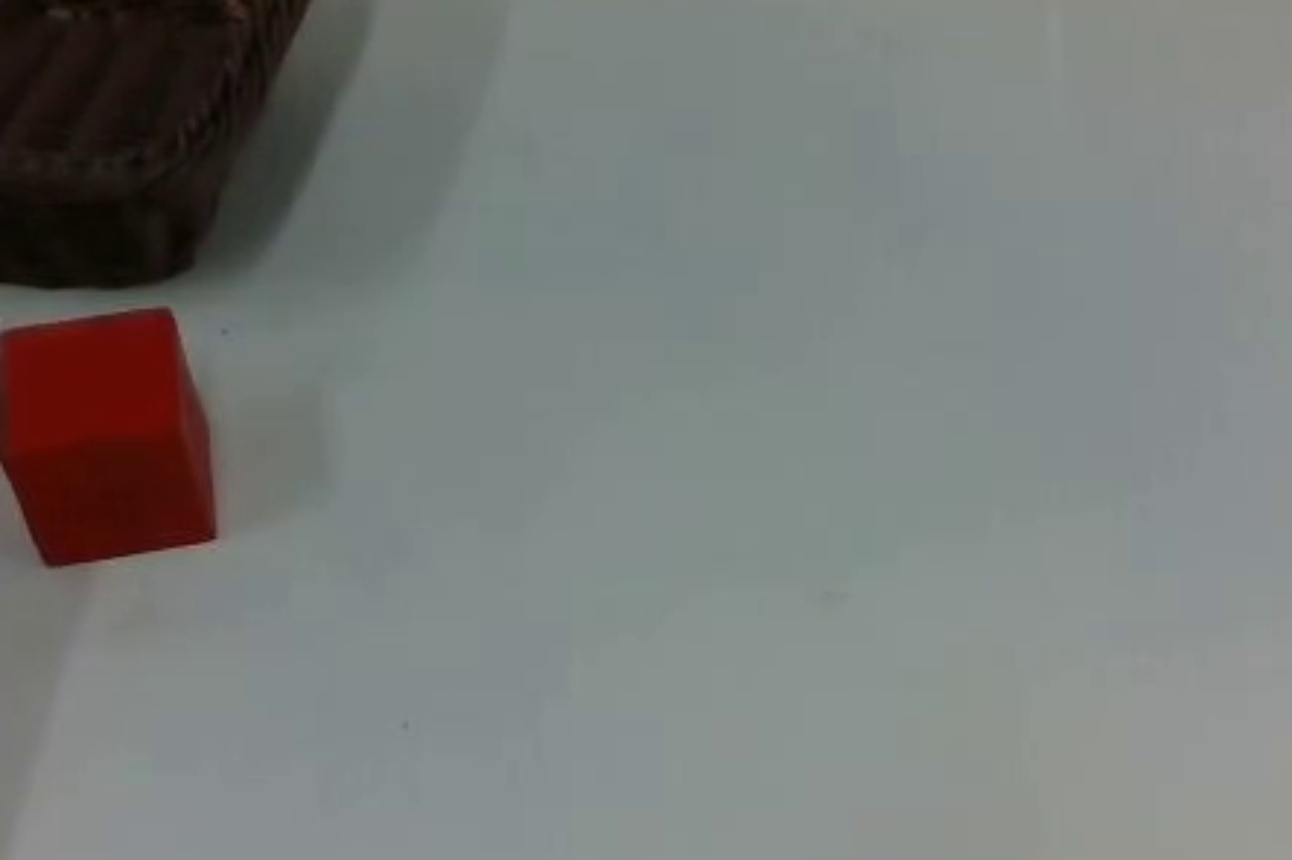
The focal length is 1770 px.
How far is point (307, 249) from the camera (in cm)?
59.4
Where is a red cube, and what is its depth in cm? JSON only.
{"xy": [109, 432], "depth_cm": 46.8}
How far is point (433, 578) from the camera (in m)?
0.497
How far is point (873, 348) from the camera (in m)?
0.553
